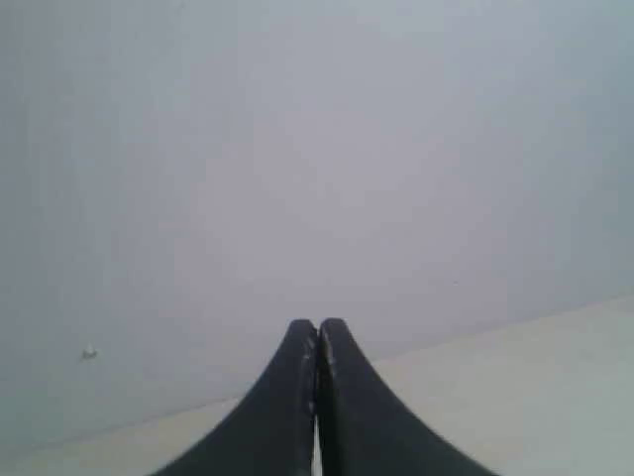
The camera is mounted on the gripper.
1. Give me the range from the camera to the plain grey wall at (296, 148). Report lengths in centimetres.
~65.6 cm
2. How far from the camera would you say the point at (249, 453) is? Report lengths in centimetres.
~6.7 cm
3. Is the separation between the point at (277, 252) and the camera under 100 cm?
yes
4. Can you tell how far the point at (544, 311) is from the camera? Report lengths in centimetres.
~69.2 cm
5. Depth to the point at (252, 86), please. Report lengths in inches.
~25.3 in
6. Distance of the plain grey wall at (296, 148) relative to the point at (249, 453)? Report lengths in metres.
~0.603 m
